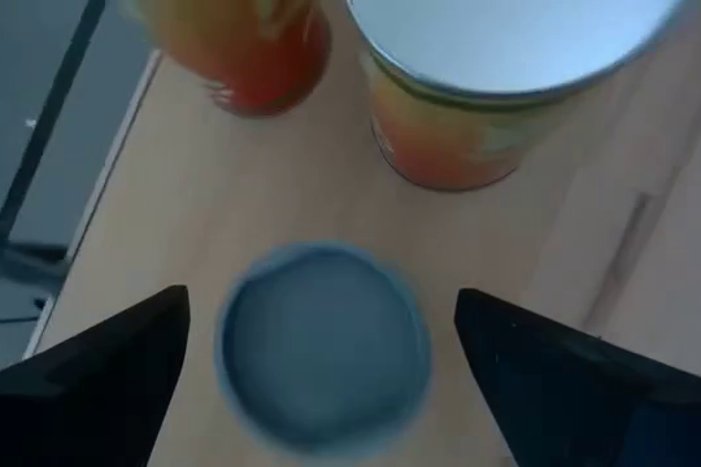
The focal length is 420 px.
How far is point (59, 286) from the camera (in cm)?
22.9
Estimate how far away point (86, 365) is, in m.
0.06
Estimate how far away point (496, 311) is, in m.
0.09
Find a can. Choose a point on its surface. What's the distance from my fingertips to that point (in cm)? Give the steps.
Where the fingertips would meet: pixel (334, 310), depth ≈ 11.0 cm
Can: pixel (325, 340), depth ≈ 13.1 cm
Forward = object depth - fingertip depth = 13.1 - 11.0 = 2.1 cm
Right of the fingertips ≈ -0.1 cm
Down from the fingertips ≈ 1.3 cm
Straight-line distance = √(forward² + right² + down²) = √(2.1² + (-0.1)² + 1.3²) = 2.5 cm
